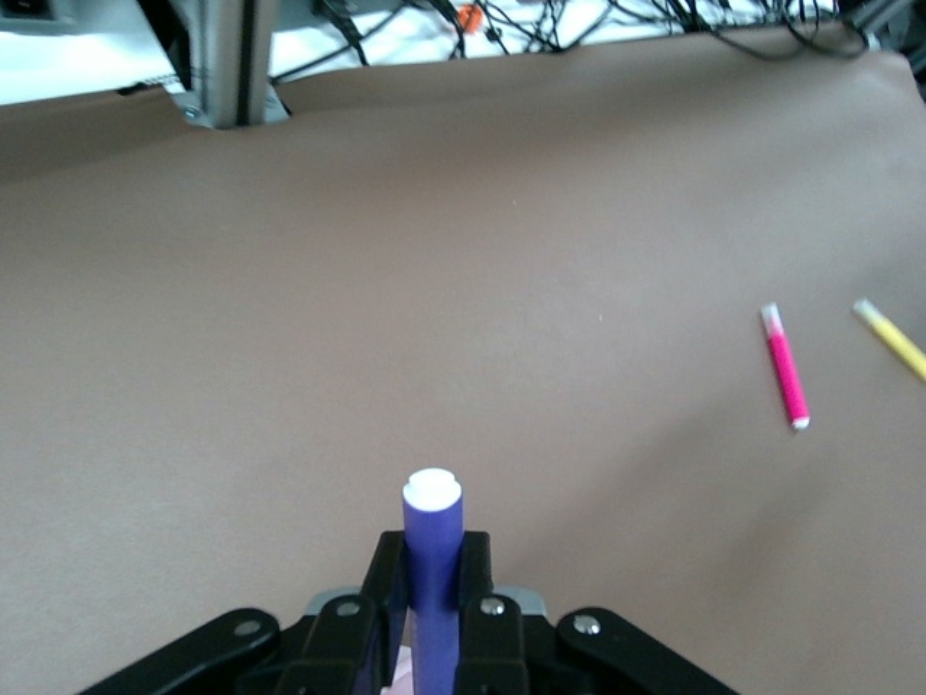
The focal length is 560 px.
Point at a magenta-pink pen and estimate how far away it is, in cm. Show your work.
Location: (792, 391)
Opposite edges: (768, 304), (803, 429)
Size in the image = √((803 − 768)² + (429 − 304)²) = 130 px
True size ≈ 13.9 cm
Depth = focal length × true size / size in the image = 560 × 13.9 / 130 = 59.9 cm
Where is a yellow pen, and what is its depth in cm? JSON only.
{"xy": [905, 348], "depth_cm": 68.2}
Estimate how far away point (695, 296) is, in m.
0.568
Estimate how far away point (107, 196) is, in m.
0.370
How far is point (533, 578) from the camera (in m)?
0.387
